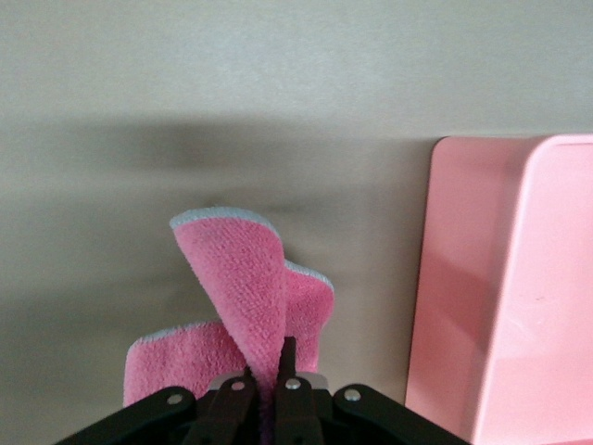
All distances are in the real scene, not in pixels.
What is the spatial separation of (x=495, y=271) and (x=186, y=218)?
144 millimetres

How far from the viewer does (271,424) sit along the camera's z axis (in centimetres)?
12.3

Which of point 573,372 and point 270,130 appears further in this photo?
point 573,372

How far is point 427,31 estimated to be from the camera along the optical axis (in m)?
0.220

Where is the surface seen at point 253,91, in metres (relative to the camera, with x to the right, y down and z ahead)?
(-0.027, -0.080, 0.217)

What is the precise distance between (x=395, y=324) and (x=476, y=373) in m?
0.100

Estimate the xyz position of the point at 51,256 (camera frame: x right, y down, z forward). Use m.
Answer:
(-0.161, 0.021, 0.231)

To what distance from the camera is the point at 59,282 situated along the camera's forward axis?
23.6 cm

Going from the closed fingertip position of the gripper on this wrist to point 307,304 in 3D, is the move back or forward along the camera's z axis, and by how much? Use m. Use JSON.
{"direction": "forward", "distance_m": 0.025}

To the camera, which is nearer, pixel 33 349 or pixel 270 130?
pixel 270 130

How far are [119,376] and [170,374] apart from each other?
13.7 cm

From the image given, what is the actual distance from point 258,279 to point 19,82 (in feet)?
0.599

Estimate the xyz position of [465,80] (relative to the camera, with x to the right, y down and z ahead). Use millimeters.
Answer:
(109, -94, 232)

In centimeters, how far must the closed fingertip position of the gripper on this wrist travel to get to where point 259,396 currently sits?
4.0

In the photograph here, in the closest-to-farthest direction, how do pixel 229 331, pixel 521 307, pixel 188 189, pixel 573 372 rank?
pixel 229 331 → pixel 188 189 → pixel 521 307 → pixel 573 372

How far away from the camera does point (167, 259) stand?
0.793 feet

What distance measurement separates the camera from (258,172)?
0.762 feet

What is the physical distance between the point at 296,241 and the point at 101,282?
0.134 meters

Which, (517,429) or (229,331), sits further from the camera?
(517,429)

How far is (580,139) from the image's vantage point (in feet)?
0.487

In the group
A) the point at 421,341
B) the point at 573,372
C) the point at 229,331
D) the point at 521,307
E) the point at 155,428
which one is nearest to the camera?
the point at 155,428

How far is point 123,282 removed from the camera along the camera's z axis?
0.242 meters

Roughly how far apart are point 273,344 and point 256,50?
16.7cm

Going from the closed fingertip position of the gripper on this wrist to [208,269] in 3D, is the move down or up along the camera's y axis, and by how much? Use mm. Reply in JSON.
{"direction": "up", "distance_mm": 42}

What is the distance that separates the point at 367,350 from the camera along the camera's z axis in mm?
287

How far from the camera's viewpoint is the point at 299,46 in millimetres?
213

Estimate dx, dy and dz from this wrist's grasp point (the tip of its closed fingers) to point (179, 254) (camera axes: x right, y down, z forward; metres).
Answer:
(-0.070, -0.039, 0.078)
